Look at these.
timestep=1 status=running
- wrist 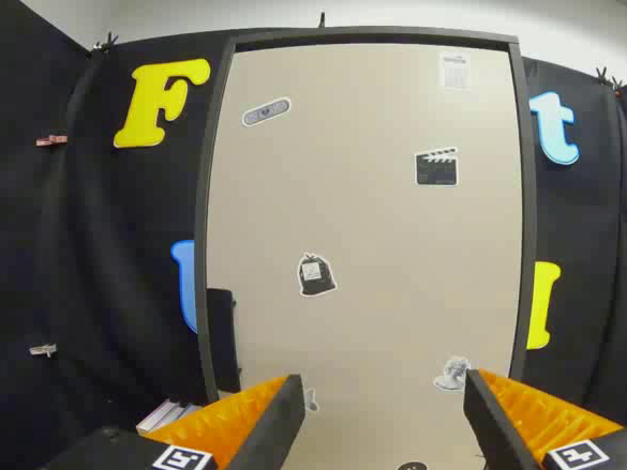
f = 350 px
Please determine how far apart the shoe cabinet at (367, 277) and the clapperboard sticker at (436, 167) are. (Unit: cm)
15.2 cm or so.
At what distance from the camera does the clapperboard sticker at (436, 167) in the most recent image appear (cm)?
I'd estimate 34.5 cm.
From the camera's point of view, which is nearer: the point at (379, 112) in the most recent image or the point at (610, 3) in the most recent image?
Should be the point at (379, 112) in the most recent image.
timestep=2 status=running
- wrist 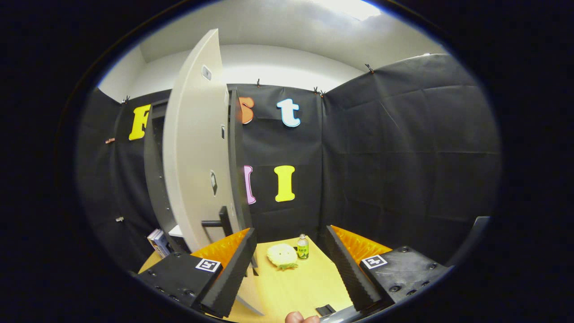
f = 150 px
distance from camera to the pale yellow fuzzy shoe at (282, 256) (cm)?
About 65.2 cm.
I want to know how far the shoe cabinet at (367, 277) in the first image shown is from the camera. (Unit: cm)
Its depth is about 36.0 cm.
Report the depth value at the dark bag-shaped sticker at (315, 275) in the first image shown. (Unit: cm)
37.2 cm, roughly.
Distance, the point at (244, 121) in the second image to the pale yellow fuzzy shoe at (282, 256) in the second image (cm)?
103.9 cm or so.
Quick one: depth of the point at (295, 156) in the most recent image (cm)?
The camera is 113.8 cm from the point at (295, 156) in the most recent image.
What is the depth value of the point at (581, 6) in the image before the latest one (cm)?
Maybe 83.0 cm.
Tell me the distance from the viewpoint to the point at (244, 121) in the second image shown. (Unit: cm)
Roughly 100.0 cm.
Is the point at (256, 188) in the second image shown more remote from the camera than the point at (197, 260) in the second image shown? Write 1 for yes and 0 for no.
1
